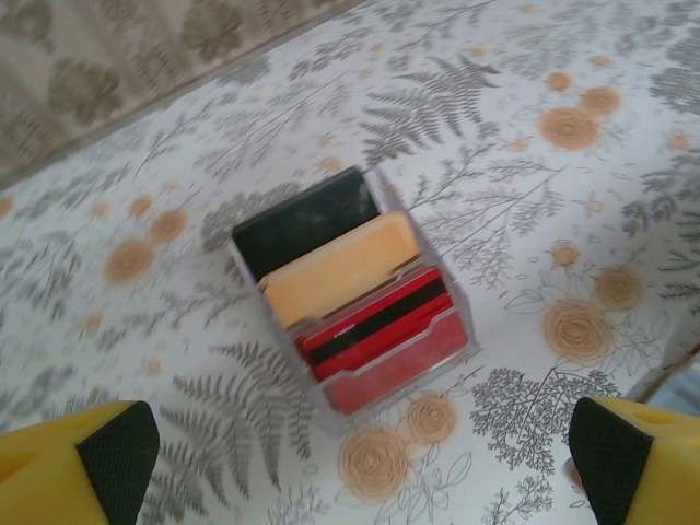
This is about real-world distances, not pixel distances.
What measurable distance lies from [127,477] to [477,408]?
8.16 inches

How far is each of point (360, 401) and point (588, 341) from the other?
0.144 m

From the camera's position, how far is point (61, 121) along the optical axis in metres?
0.419

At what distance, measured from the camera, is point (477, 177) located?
12.97 inches

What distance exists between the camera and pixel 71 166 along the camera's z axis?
39.8cm

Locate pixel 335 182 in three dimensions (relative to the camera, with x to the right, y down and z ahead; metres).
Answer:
(-0.011, -0.048, 0.251)

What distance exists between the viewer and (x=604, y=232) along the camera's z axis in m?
0.293

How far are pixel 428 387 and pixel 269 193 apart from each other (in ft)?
0.647

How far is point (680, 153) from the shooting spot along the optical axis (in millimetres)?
315

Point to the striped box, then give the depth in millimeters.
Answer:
(394, 366), 238 millimeters

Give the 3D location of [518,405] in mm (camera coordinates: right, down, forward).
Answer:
(96, 83, 247)

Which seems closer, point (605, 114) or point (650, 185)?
point (650, 185)

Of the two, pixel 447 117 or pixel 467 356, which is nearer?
pixel 467 356

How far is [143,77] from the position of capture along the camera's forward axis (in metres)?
0.432

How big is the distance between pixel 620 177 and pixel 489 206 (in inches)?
3.90

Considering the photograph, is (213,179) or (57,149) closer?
(213,179)

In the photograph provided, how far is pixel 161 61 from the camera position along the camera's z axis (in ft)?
1.414

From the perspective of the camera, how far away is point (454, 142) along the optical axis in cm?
34.9
